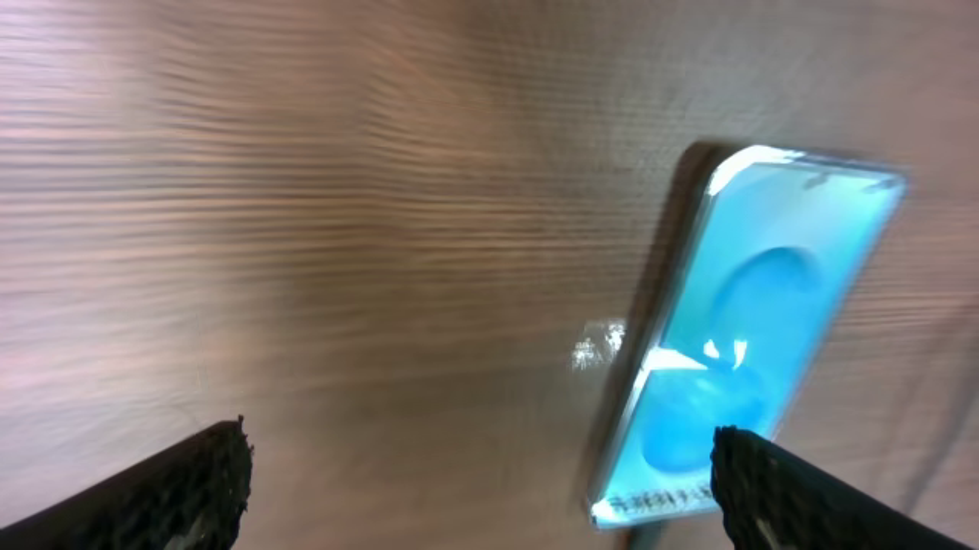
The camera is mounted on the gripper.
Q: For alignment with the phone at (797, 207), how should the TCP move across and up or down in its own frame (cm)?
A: right 9.2, then up 2.6
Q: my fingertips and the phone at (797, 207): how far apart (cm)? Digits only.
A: 11.9
